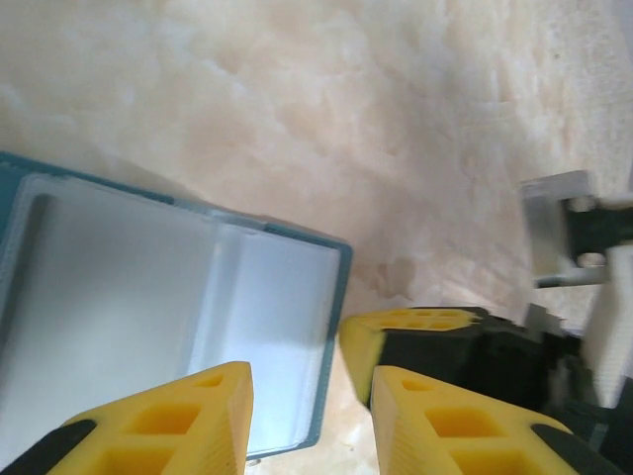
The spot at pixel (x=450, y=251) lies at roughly 281 millimetres from the camera.
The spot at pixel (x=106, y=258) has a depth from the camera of 131 millimetres.
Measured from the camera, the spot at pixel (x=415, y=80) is 238 millimetres away.
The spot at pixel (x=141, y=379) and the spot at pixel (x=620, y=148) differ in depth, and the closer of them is the spot at pixel (x=141, y=379).
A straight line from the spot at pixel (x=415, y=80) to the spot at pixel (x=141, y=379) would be 218 millimetres long.
